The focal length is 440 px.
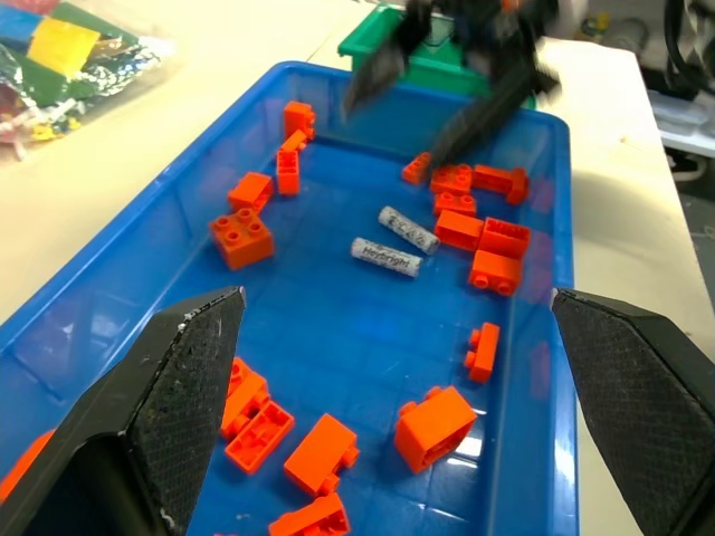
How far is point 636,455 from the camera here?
71 millimetres

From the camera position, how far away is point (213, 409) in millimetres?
80

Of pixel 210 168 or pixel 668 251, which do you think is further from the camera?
pixel 668 251

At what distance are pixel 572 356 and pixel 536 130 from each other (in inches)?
11.51

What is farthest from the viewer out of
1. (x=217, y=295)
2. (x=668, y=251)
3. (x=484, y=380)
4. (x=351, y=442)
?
(x=668, y=251)

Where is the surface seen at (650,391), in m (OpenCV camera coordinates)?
(0.045, 0.019, 0.067)

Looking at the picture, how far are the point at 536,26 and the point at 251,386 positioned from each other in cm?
22.6

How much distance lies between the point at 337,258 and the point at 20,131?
11.44 inches

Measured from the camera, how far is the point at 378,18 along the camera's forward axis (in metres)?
0.41

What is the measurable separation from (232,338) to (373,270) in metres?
0.20

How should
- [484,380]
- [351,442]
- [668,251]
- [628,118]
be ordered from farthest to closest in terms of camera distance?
[628,118], [668,251], [484,380], [351,442]

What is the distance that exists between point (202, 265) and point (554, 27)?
24.1 centimetres

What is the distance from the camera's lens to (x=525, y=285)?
25.9cm

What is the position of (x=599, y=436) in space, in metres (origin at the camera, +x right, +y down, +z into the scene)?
(0.045, 0.031, 0.082)

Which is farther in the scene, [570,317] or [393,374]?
[393,374]

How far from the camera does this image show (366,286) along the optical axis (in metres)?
0.28

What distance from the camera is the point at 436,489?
0.655ft

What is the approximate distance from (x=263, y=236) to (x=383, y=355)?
10.6 cm

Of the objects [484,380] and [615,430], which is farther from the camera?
[484,380]

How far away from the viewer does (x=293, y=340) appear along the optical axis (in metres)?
0.25

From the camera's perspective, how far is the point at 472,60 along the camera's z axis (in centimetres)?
24.3

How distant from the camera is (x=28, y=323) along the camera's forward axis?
18.3 centimetres

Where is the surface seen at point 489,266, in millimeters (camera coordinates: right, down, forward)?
(83, -2, 279)
